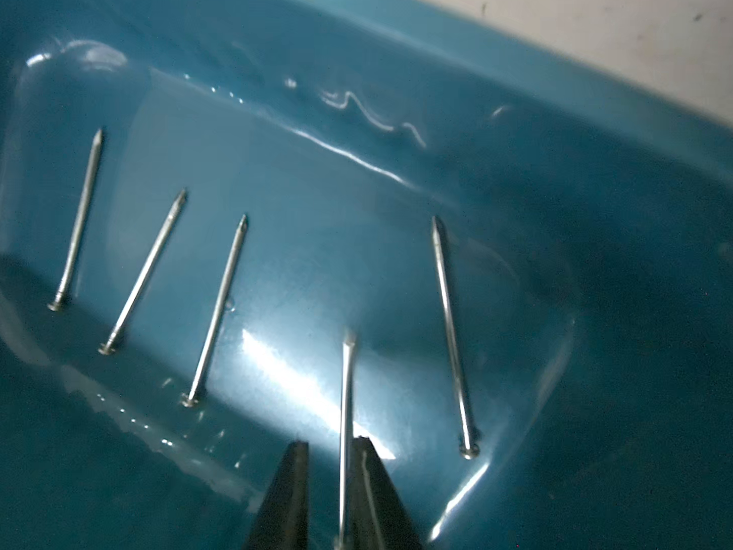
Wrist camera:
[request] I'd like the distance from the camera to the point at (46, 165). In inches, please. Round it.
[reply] 5 inches.
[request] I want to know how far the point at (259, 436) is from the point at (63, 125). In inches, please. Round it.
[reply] 5 inches.
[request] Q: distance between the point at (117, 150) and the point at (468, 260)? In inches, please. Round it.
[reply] 5 inches.
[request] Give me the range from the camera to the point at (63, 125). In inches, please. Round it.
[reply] 5 inches.
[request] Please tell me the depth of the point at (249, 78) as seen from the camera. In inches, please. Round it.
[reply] 4 inches.
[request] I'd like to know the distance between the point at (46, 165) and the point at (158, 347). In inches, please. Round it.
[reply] 3 inches.
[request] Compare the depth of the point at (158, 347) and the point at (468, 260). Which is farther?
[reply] The point at (158, 347).
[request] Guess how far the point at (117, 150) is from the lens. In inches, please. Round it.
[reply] 5 inches.
